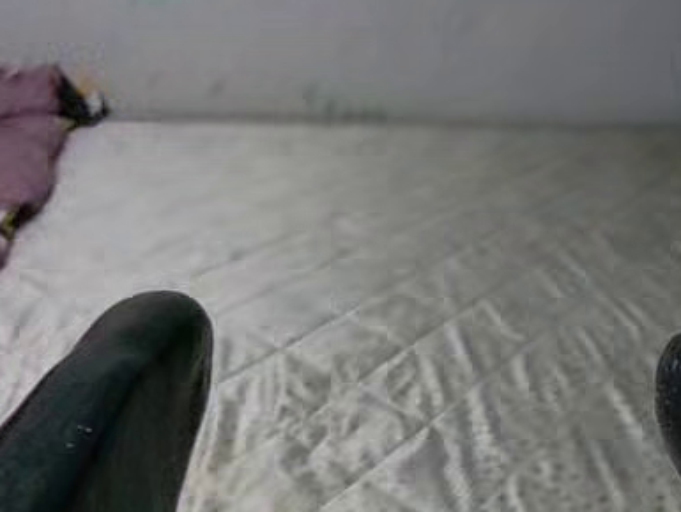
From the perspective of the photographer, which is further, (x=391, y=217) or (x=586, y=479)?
(x=391, y=217)

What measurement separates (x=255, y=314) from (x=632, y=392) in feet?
1.348

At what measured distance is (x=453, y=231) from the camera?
101.9 centimetres

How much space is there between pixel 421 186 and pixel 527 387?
51.4cm

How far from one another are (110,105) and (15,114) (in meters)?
0.192

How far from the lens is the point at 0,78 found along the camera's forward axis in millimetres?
1321

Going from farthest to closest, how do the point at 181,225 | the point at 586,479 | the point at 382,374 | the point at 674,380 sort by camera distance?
the point at 181,225
the point at 382,374
the point at 586,479
the point at 674,380

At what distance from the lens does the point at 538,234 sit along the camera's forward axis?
3.329 feet

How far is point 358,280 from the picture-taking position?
88.4 centimetres

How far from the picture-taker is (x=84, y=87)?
54.05 inches

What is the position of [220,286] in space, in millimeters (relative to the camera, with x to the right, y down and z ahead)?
(-142, 36, 869)

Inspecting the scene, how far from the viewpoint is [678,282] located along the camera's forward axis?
89.8cm

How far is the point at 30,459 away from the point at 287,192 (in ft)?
3.478

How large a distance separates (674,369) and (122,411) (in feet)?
0.229

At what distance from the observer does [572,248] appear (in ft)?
3.206

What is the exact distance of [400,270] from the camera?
0.914 metres

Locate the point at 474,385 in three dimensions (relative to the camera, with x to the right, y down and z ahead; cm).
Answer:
(13.4, 12.8, 70.5)

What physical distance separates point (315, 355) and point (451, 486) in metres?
0.220

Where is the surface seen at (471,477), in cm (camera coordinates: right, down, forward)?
(11.0, 18.6, 59.2)

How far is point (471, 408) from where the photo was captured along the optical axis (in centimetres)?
67.4

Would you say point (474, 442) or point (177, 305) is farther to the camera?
point (474, 442)

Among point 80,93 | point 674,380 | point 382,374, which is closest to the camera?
point 674,380

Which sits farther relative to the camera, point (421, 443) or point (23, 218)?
point (23, 218)
